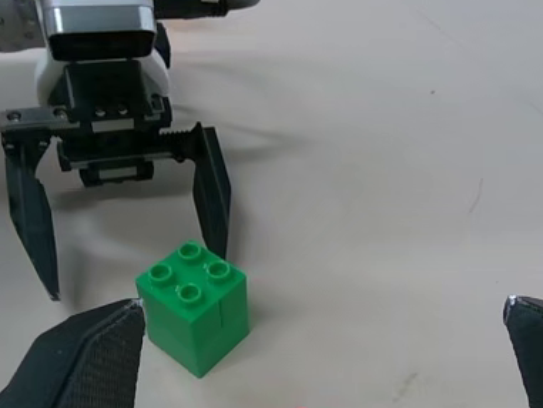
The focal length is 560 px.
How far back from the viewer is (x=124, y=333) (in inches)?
3.50

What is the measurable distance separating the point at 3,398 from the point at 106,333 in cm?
1.8

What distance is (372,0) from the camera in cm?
47.7

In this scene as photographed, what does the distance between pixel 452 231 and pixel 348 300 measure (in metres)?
0.068

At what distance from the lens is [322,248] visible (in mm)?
262

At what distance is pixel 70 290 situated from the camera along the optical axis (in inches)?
9.66

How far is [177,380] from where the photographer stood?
21.1cm

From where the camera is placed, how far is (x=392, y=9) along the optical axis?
1.518 feet

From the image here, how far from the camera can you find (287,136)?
330 millimetres

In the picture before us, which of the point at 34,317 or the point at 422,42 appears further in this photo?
the point at 422,42

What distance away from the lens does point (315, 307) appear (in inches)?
9.30

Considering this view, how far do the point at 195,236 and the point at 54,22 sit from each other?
0.362 ft

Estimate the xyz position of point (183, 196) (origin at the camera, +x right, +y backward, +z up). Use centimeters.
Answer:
(-4.6, -29.2, 0.4)

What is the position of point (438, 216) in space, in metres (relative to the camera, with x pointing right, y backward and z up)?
(0.082, -0.278, -0.006)

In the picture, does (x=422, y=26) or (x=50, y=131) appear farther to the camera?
(x=422, y=26)

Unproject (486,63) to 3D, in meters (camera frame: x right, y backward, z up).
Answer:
(0.150, -0.399, 0.097)

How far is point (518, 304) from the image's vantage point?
0.097m

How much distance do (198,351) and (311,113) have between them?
186 millimetres

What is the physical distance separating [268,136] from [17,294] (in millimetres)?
160

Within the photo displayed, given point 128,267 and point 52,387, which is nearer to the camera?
point 52,387

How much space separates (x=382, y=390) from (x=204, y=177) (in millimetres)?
122

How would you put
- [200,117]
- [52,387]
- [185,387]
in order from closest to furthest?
[52,387] < [185,387] < [200,117]

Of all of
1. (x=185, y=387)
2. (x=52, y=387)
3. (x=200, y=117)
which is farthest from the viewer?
(x=200, y=117)
